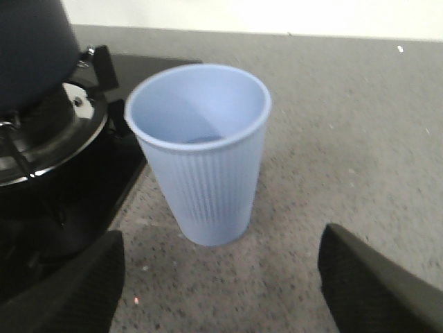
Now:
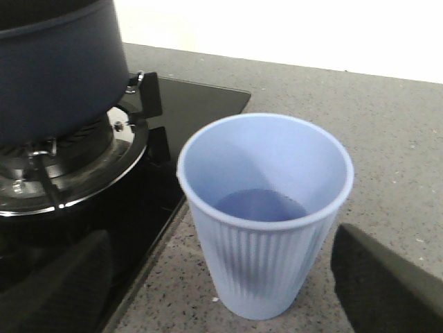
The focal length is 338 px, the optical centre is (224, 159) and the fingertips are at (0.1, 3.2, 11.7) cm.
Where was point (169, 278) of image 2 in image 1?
[138, 224]
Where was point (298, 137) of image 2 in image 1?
[230, 83]
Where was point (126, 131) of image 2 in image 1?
[86, 106]
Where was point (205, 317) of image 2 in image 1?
[172, 249]
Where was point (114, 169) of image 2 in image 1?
[79, 138]
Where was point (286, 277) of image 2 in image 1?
[229, 197]
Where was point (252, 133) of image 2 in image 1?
[190, 84]
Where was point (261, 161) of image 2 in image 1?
[203, 109]
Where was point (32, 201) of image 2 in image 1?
[3, 173]
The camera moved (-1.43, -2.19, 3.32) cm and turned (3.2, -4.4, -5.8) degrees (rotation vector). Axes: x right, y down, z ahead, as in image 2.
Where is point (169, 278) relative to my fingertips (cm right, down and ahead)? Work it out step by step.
In image 1: (138, 224)
Lens distortion: small
With the camera's turn undone = (138, 224) rotated by (-3.2, 4.4, 5.8) degrees = (157, 235)
Shift in y = 235 - 278 = -43 px
Pixels from centre = 235 - 159 = 76 px
Depth = (focal length × move down - pixels from centre × move ahead) / shift = (338 × (-2.19) - 76 × 3.32) / (-43) = (-740.22 - 252.32) / (-43) = -992.54 / (-43) = 23.1 cm
Right of the camera = (x - centre x) × depth / focal length = (169 - 224) × 23.1 / 338 = -3.8 cm
Down from the camera = (y - centre y) × depth / focal length = (278 - 159) × 23.1 / 338 = 8.1 cm
Offset = (right, down, depth) - fingertips = (-3.8, 8.1, 23.1) - (0.1, 3.2, 11.7) = (-3.9, 4.9, 11.4) cm
Between the fingers? no
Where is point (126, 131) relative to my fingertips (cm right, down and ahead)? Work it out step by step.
In image 1: (86, 106)
Lens distortion: small
With the camera's turn undone = (86, 106) rotated by (-3.2, 4.4, 5.8) degrees = (121, 114)
Shift in y = 114 - 131 = -17 px
Pixels from centre = 114 - 159 = -45 px
Depth = (focal length × move down - pixels from centre × move ahead) / shift = (338 × (-2.19) - (-45) × 3.32) / (-17) = (-740.22 - (-149.4)) / (-17) = -590.82 / (-17) = 34.8 cm
Right of the camera = (x - centre x) × depth / focal length = (126 - 224) × 34.8 / 338 = -10.1 cm
Down from the camera = (y - centre y) × depth / focal length = (131 - 159) × 34.8 / 338 = -2.9 cm
Offset = (right, down, depth) - fingertips = (-10.1, -2.9, 34.8) - (0.1, 3.2, 11.7) = (-10.2, -6.1, 23.1) cm
Between the fingers? no
